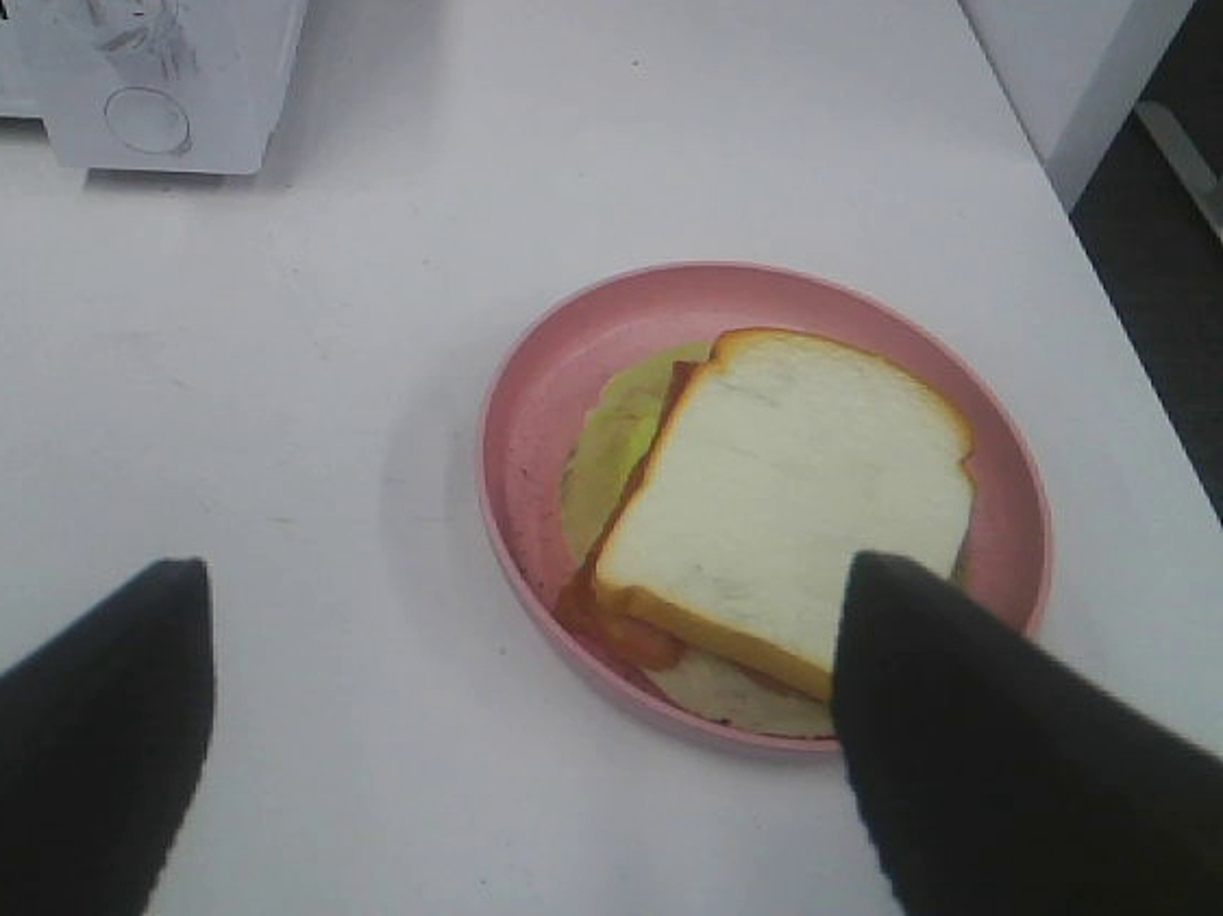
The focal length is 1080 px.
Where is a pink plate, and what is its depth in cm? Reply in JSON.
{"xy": [640, 312], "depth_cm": 46.1}
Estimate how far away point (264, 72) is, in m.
0.499
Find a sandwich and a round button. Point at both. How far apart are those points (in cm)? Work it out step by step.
Sandwich: at (736, 464), depth ≈ 37.5 cm
Round button: at (146, 120), depth ≈ 48.6 cm
Offset across the image ≈ 27.9 cm
Depth offset = 48.6 − 37.5 = 11.1 cm
Straight-line distance = √(offset across the image² + depth offset²) = √(27.9² + 11.1²) = 30.0 cm
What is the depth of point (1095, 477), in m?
0.441
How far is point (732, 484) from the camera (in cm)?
37.0
